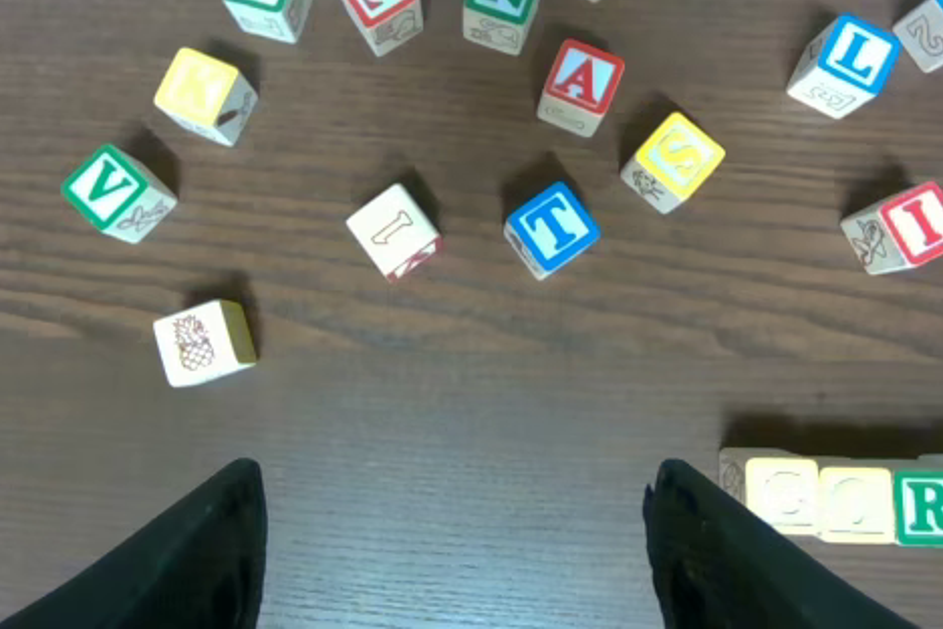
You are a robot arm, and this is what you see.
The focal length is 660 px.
Which of right or left would make the claim 'the yellow block at (682, 154) isn't on the gripper's ___' the truth, judging by the camera view?
left

Suppose someone nudged the yellow block at (682, 154) farther from the gripper. In the camera's view, would it shift right or left?
right

Should a hand pushing the red-edged block at (919, 216) toward the gripper rest on its right side, camera's view?
yes

